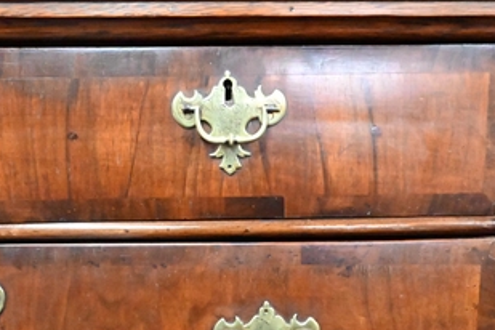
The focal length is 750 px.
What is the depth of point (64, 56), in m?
0.564
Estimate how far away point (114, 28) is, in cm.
54.6
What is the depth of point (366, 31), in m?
0.550
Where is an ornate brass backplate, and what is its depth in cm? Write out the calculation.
Location: (229, 117)
Endpoints: (173, 117), (285, 112)
Span in the image = sqrt((285 - 173)^2 + (117 - 112)^2) = 112 px
True span: about 8.5 cm
Depth = focal length * true span / span in the image = 750 * 8.5 / 112 = 56.9 cm
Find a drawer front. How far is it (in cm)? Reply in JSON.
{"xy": [173, 170], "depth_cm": 57.7}
